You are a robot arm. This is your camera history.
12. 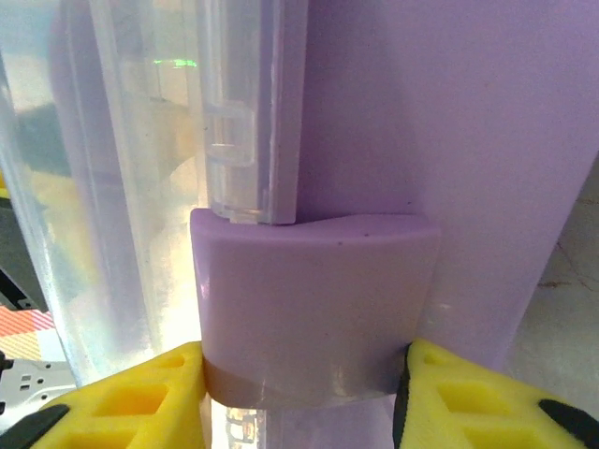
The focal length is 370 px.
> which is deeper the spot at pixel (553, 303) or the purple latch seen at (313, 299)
The spot at pixel (553, 303).
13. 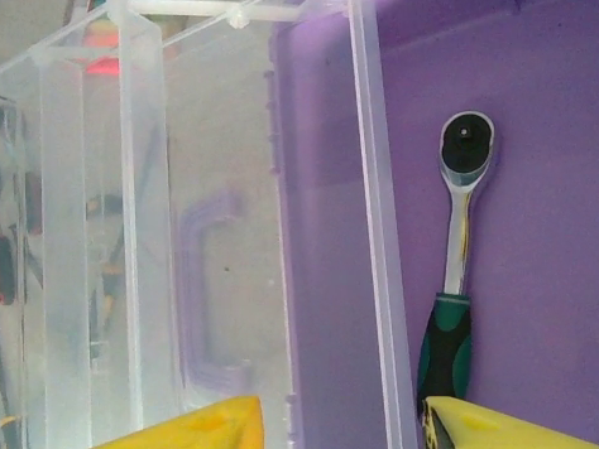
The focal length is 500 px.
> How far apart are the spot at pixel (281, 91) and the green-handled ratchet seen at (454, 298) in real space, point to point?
12.5 cm.
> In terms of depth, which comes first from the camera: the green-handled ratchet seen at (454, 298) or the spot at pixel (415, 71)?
The green-handled ratchet seen at (454, 298).
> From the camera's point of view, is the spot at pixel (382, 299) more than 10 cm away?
Yes.
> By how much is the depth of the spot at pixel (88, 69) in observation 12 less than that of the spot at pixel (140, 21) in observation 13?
13.0 cm.
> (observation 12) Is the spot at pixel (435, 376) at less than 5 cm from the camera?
No.
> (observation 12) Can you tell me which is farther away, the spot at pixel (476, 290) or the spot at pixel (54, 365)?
The spot at pixel (54, 365).
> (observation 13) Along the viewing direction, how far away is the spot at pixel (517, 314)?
22.5 cm.
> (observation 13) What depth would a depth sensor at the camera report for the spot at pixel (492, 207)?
23.6 cm.
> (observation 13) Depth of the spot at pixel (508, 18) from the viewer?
23.9 cm.
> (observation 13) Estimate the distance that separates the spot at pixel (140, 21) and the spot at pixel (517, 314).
20.9 cm.
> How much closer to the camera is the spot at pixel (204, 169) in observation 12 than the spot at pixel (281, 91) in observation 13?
14.6 cm.
